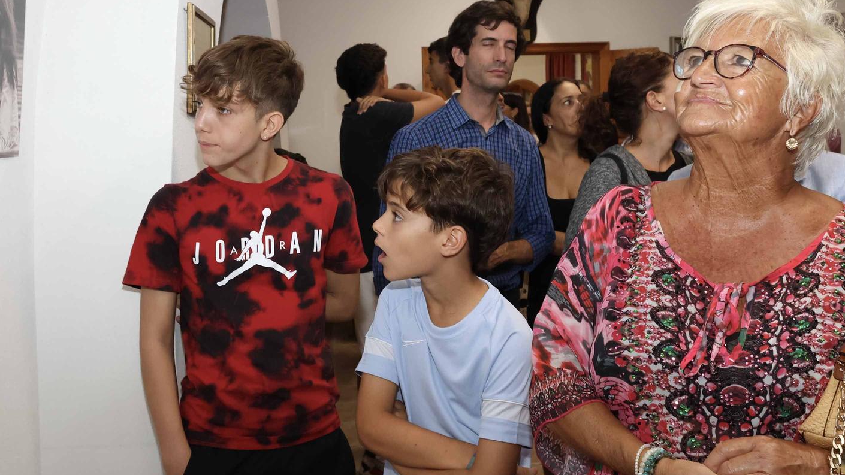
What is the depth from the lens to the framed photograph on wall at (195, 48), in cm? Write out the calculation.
Edge pixels: (193, 3), (193, 116)
Real size across the line of sight ≈ 31.3 cm
Apparent size = 116 − 3 = 113 px
Focal length ≈ 810 px
Distance from the camera = focal length × real size / apparent size = 810 × 31.3 / 113 = 224.4 cm
